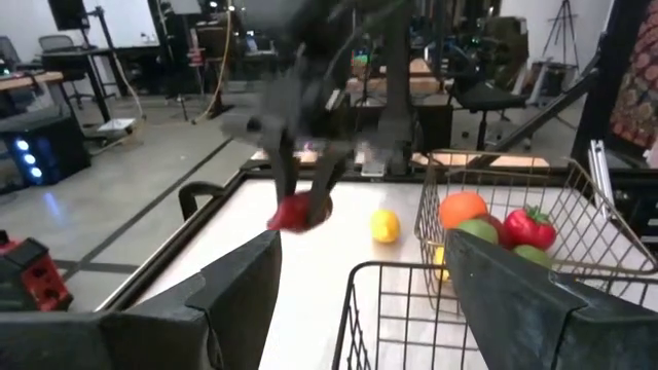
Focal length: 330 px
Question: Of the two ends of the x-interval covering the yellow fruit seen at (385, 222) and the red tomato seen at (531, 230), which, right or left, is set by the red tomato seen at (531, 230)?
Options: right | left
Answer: right

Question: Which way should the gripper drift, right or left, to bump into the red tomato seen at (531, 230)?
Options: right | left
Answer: right

